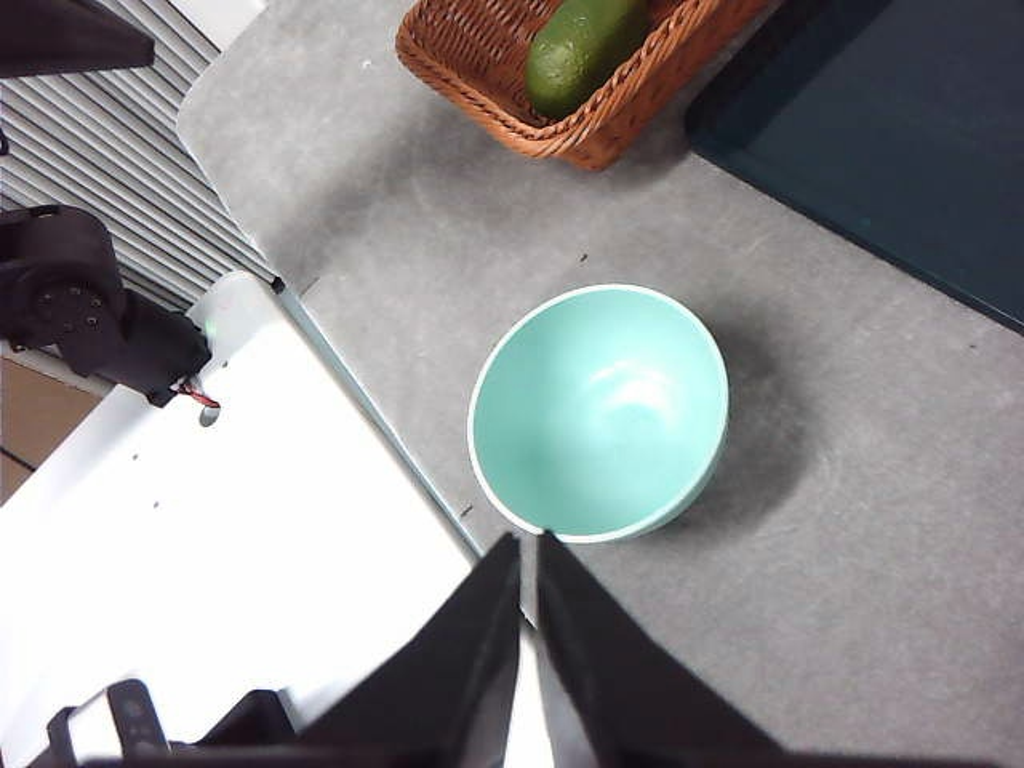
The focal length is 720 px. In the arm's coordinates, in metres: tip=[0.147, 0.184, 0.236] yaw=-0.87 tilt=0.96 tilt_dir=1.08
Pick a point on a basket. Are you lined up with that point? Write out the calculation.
Basket: pixel (608, 120)
Where the gripper would land, going straight down: (770, 681)
Offset right in the image ≈ -0.030 m
Offset up in the image ≈ 0.266 m
Image right, in the arm's axes = (cos(yaw), sin(yaw)) = (cos(-0.87), sin(-0.87)) = (0.645, -0.764)
Image up, in the arm's axes = (-sin(yaw), cos(yaw)) = (0.764, 0.645)
Move = offset right × image right + offset up × image up = -0.030 × (0.645, -0.764) + 0.266 × (0.764, 0.645) = (0.184, 0.194) m
Goal = tip + move = (0.147, 0.184) + (0.184, 0.194) = (0.331, 0.378) m
Distance to move = √(0.184² + 0.194²) = 0.267 m
Lined up (within 0.02 m)? 0.267 ≥ 0.02, so no
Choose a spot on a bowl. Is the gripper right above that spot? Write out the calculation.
Bowl: pixel (596, 410)
Where the gripper would land, going straight down: (770, 681)
Offset right in the image ≈ -0.065 m
Offset up in the image ≈ 0.129 m
Image right, in the arm's axes = (cos(yaw), sin(yaw)) = (cos(-0.87), sin(-0.87)) = (0.645, -0.764)
Image up, in the arm's axes = (-sin(yaw), cos(yaw)) = (0.764, 0.645)
Move = offset right × image right + offset up × image up = -0.065 × (0.645, -0.764) + 0.129 × (0.764, 0.645) = (0.057, 0.133) m
Goal = tip + move = (0.147, 0.184) + (0.057, 0.133) = (0.204, 0.317) m
Distance to move = √(0.057² + 0.133²) = 0.145 m
Lined up (within 0.02 m)? 0.145 ≥ 0.02, so no
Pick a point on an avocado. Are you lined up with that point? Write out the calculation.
Avocado: pixel (580, 48)
Where the gripper would land, going straight down: (770, 681)
Offset right in the image ≈ -0.041 m
Offset up in the image ≈ 0.314 m
Image right, in the arm's axes = (cos(yaw), sin(yaw)) = (cos(-0.87), sin(-0.87)) = (0.645, -0.764)
Image up, in the arm's axes = (-sin(yaw), cos(yaw)) = (0.764, 0.645)
Move = offset right × image right + offset up × image up = -0.041 × (0.645, -0.764) + 0.314 × (0.764, 0.645) = (0.213, 0.234) m
Goal = tip + move = (0.147, 0.184) + (0.213, 0.234) = (0.360, 0.418) m
Distance to move = √(0.213² + 0.234²) = 0.316 m
Lined up (within 0.02 m)? 0.316 ≥ 0.02, so no
